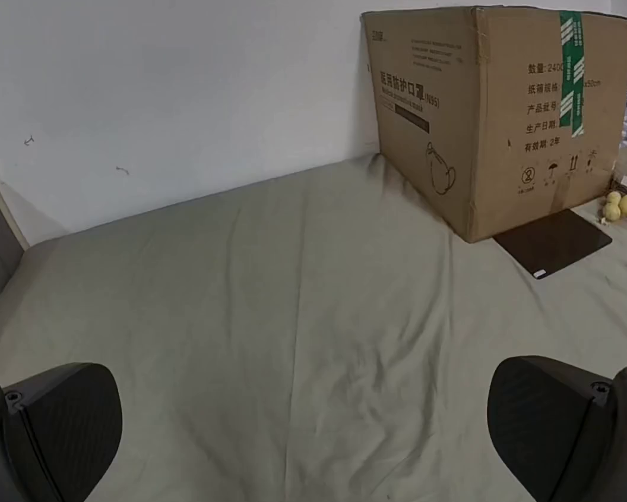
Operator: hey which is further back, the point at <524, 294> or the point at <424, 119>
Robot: the point at <424, 119>
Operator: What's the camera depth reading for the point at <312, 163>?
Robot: roughly 117.6 cm
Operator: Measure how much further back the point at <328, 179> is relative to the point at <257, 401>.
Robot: roughly 56.6 cm
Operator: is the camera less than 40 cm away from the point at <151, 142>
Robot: no
